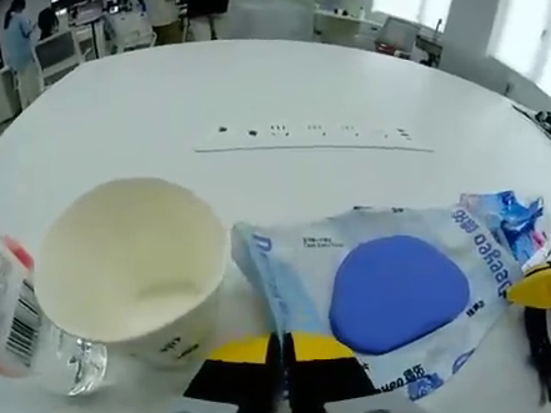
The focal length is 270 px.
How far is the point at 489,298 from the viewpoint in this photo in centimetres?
13.4

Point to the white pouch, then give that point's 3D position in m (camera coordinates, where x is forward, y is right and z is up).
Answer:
[305, 273], at (0.137, 0.016, -0.036)

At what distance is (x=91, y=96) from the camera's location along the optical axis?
14.33 inches

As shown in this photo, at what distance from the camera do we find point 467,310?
13.0 centimetres

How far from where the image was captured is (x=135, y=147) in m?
0.25

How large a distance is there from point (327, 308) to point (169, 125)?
263 millimetres

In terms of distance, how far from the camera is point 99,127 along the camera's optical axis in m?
0.28

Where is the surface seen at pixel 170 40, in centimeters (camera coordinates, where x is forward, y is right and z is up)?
(202.4, -101.1, 160.3)

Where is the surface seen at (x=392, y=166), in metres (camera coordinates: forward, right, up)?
(0.258, 0.124, 0.043)

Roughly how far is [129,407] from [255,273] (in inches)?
4.20

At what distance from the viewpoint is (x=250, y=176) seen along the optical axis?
22.7 centimetres

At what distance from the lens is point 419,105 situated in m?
0.41

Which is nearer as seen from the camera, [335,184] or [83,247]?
[83,247]

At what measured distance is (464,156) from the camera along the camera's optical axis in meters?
0.30

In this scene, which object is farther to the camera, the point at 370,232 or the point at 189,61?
the point at 189,61

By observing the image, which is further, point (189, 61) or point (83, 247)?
point (189, 61)

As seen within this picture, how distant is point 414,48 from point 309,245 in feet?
9.58
